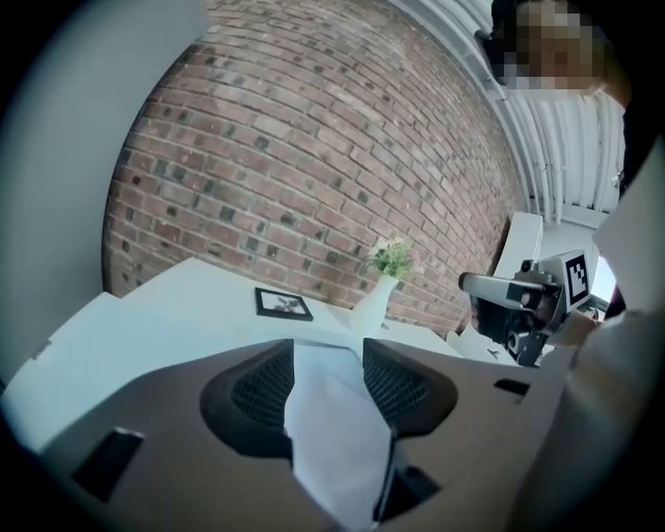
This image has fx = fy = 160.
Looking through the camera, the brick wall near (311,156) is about 17.1 inches away.
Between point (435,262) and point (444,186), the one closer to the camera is point (444,186).
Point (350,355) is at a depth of 13.4 inches.
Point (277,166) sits 16.4 inches from the camera.
